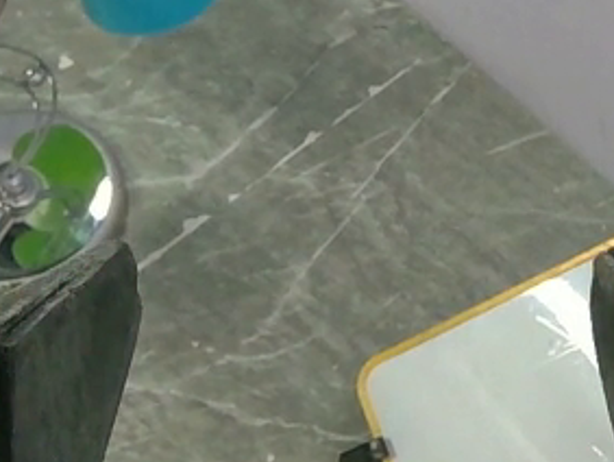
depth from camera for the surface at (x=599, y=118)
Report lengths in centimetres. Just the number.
66.7
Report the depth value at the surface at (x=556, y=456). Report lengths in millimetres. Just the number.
511
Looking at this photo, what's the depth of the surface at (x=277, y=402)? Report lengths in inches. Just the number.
23.4
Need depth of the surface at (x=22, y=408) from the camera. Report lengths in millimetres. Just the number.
106
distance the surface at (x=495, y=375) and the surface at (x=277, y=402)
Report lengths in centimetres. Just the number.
15.1
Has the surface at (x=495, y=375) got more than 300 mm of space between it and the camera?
Yes
